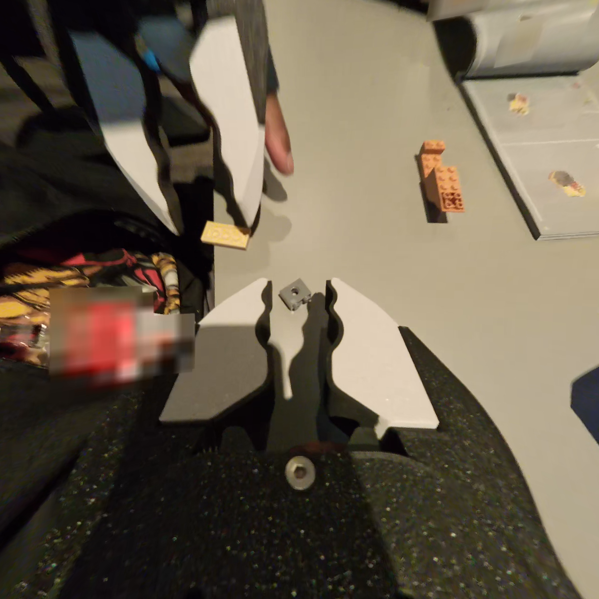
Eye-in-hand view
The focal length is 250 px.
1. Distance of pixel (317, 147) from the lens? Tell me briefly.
Relative to the camera, pixel (317, 147) sits at a depth of 22.0 centimeters.
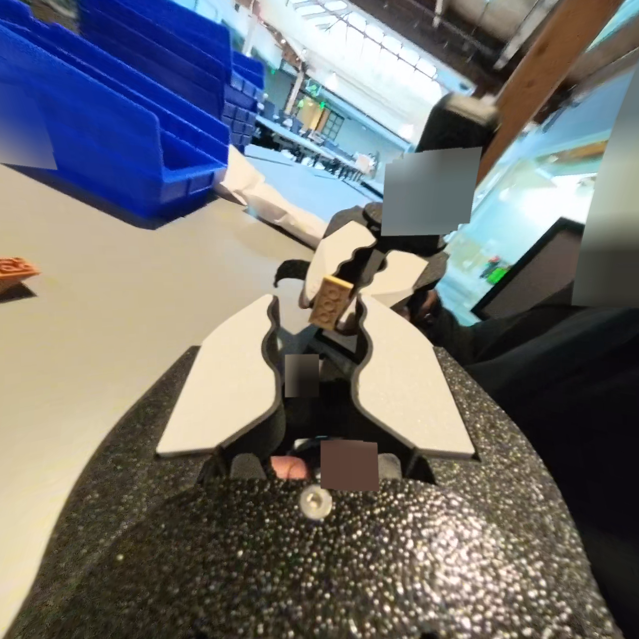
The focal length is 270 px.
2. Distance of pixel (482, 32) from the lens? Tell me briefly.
Relative to the camera, pixel (482, 32) sits at a depth of 429.4 centimeters.
